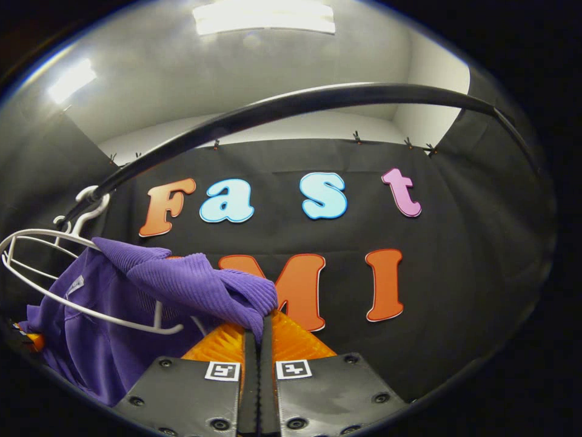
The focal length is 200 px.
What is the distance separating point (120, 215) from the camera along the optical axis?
0.727 metres

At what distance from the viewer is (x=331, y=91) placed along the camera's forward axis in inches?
4.02

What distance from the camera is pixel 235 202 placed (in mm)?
811

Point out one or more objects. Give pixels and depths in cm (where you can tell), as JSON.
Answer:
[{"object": "garment", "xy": [192, 284]}, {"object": "black rail", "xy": [289, 103], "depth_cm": 10.9}, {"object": "hanger", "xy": [73, 305]}]

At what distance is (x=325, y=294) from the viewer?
63.5 centimetres

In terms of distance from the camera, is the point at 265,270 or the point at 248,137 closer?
the point at 265,270

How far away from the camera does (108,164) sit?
79.6cm

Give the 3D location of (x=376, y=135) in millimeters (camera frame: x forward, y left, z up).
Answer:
(1564, -848, 877)

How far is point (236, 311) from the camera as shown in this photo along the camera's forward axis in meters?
0.104

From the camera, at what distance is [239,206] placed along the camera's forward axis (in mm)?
802

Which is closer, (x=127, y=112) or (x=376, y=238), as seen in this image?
(x=376, y=238)

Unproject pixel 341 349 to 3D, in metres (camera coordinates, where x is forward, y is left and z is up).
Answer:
(0.535, -0.209, -0.524)

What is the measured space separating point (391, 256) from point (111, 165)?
1682mm

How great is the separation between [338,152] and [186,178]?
841mm

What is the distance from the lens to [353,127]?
1.471m

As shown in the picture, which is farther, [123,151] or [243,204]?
[123,151]

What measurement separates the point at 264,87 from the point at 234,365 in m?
2.044
